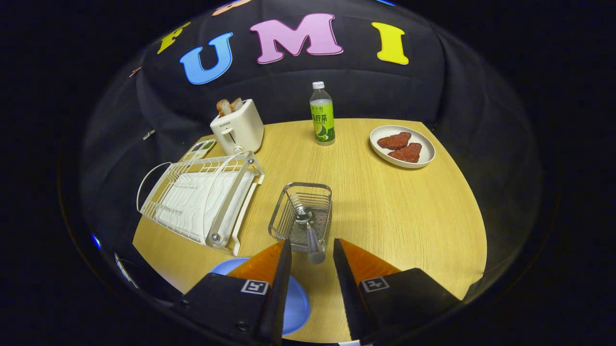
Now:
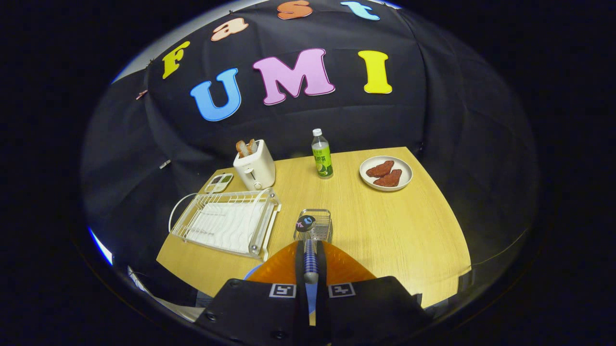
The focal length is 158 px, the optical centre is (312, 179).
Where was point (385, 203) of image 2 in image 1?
[402, 182]
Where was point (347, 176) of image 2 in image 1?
[353, 144]
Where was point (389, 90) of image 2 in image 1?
[405, 61]
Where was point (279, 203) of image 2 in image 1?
[261, 173]
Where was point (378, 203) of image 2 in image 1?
[393, 182]
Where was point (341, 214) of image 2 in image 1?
[344, 191]
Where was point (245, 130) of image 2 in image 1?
[234, 92]
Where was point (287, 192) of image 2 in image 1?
[273, 160]
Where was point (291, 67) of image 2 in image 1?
[294, 28]
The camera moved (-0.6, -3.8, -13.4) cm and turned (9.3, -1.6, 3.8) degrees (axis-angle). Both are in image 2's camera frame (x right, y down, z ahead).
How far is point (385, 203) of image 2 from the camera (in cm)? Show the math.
Match in image 1: (402, 182)
Lens distortion: too large to triangulate
Estimated depth ≈ 44.1 cm
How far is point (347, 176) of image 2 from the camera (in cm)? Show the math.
Match in image 1: (353, 144)
Lens distortion: too large to triangulate
Estimated depth ≈ 58.9 cm
